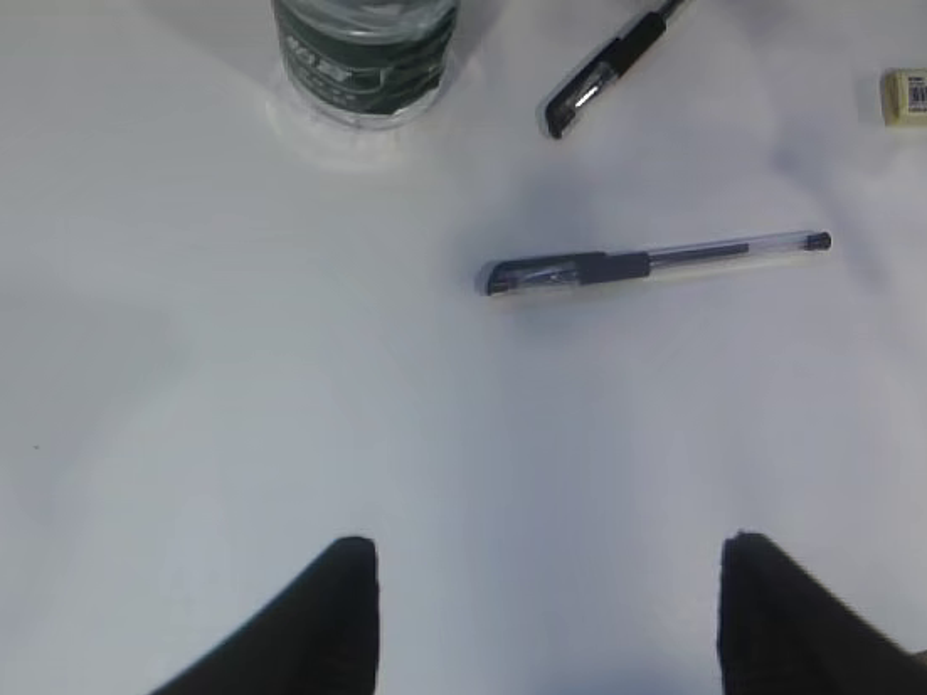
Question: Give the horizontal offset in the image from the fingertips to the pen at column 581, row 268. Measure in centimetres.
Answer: 1.4 centimetres right

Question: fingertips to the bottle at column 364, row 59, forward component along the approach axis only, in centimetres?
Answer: 17.0 centimetres

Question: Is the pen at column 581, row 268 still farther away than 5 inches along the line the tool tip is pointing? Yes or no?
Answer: Yes

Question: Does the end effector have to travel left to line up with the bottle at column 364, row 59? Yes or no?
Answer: Yes

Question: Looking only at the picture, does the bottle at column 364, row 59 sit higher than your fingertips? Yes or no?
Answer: Yes

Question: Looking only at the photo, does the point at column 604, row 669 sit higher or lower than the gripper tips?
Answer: Lower

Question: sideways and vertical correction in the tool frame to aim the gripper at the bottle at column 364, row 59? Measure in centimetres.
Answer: 5.6 centimetres left / 7.2 centimetres up

